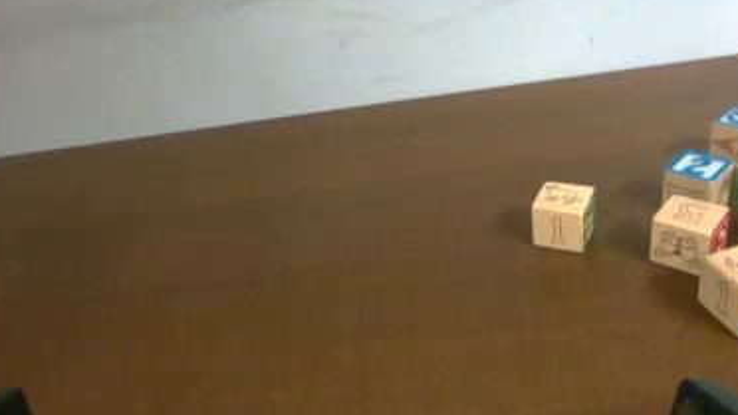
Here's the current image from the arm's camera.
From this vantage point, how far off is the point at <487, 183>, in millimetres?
475 mm.
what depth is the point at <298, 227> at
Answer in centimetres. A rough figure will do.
47 cm.
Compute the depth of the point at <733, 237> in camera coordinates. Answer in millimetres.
378 mm.
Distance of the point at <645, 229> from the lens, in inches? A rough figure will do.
16 in.
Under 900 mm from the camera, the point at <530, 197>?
Yes.
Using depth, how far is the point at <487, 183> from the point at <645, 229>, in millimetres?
117 mm.
